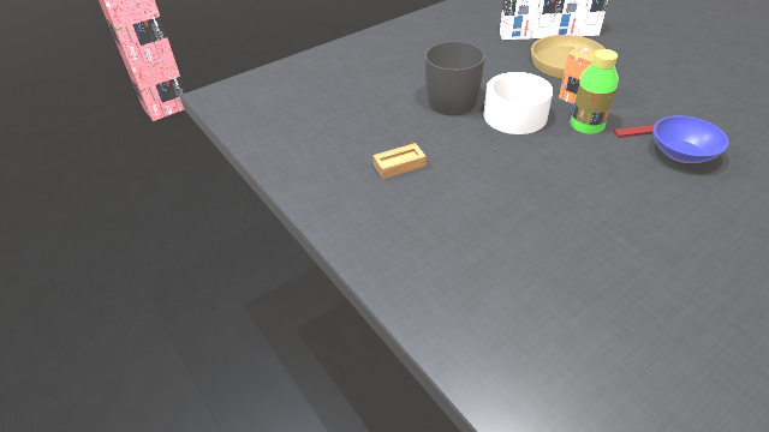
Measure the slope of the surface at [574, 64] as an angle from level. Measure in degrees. 90
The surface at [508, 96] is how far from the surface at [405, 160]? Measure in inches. 9
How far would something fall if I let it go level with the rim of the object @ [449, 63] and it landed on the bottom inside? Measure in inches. 3
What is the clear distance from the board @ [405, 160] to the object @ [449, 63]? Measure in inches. 4
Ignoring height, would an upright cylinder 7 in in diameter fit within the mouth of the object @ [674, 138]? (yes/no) No.
